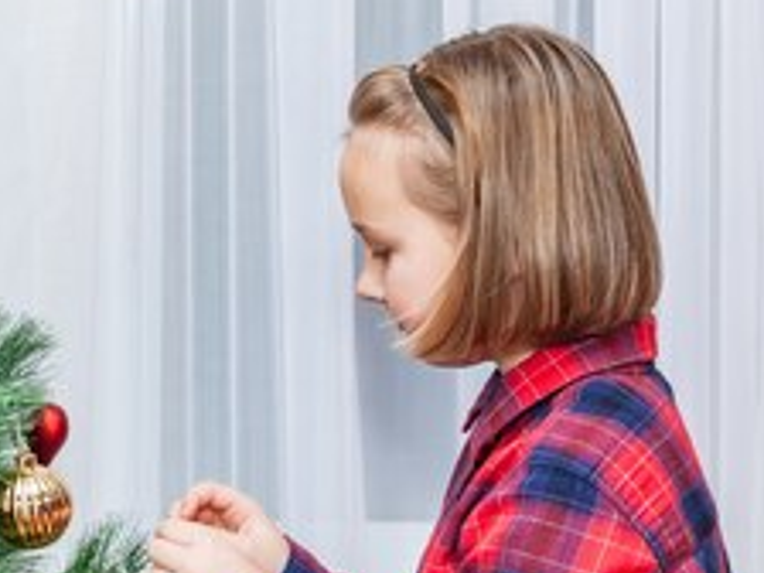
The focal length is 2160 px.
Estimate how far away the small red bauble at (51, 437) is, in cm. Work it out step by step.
Edge pixels: (49, 402), (49, 465)
True size ≈ 4.7 cm
Size in the image = 465 - 402 = 63 px
Distance = focal length × true size / size in the image = 2160 × 4.7 / 63 = 161.1 cm
